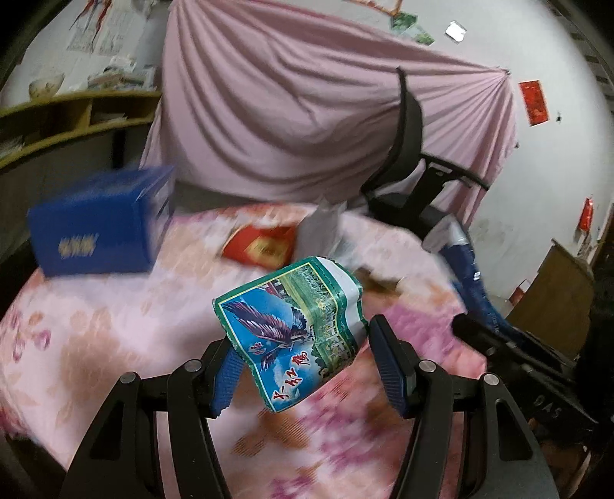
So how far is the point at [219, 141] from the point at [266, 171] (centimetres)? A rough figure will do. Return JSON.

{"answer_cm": 27}

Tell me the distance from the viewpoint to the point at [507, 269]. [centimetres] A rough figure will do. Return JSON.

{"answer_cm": 147}

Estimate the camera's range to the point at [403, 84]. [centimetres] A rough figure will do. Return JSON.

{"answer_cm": 57}

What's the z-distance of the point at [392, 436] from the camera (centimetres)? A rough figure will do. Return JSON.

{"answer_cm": 13}

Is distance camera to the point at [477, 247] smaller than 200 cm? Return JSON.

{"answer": true}

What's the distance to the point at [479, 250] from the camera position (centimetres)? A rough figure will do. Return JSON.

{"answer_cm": 138}

